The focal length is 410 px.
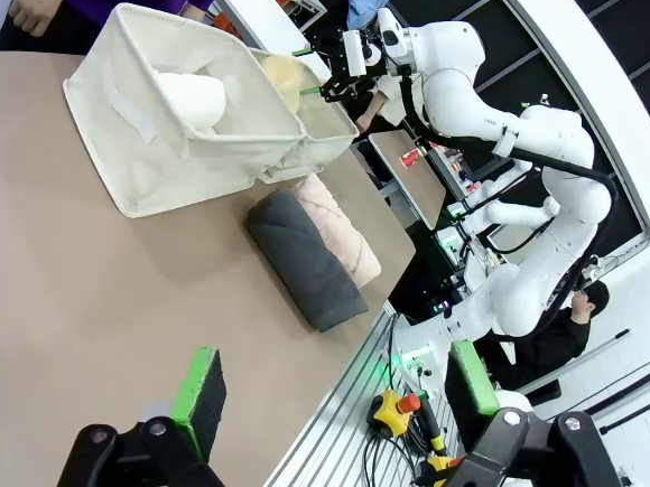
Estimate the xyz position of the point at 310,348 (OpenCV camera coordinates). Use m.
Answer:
(-0.020, 0.148, 0.558)

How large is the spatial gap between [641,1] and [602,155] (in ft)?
6.143

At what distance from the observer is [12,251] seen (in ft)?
0.938

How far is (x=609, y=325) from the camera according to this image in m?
2.935

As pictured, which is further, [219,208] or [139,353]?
[219,208]

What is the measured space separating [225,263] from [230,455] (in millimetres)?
242

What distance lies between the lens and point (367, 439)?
77.5 centimetres

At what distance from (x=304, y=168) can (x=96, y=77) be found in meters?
0.479

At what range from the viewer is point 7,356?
9.49 inches

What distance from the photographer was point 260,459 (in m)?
0.387

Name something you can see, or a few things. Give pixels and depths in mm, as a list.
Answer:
- table (83,303): 326 mm

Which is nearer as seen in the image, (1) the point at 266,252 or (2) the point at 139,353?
(2) the point at 139,353

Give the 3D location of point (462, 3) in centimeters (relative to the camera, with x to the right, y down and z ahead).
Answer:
(154.0, -270.3, 384.5)

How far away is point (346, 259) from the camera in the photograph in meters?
0.690

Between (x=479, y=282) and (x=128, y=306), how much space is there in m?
2.193

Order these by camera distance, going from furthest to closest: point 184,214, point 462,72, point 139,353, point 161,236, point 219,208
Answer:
point 462,72 > point 219,208 > point 184,214 > point 161,236 > point 139,353

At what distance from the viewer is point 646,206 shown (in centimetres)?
331.6

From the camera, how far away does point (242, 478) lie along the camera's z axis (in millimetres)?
356
